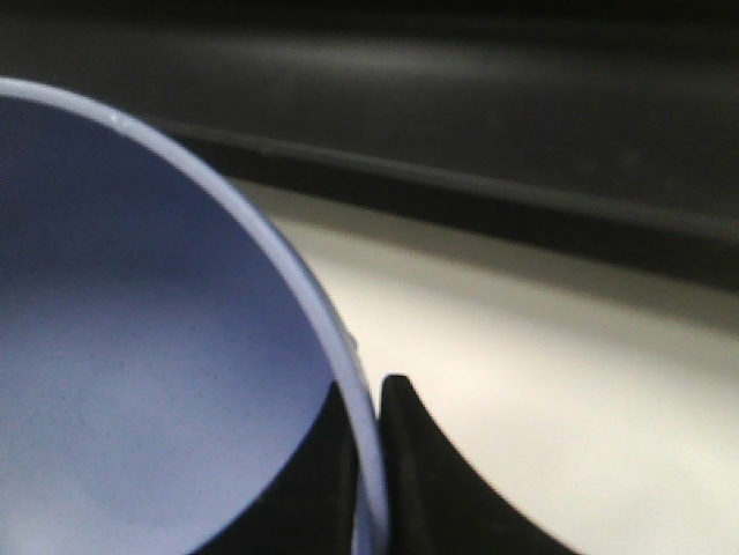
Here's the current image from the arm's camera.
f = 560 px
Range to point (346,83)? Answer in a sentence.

Point (346,83) appears at a camera distance of 13.1 in.

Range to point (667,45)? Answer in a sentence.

Point (667,45) appears at a camera distance of 10.9 in.

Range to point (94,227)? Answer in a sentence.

Point (94,227) appears at a camera distance of 5.5 in.

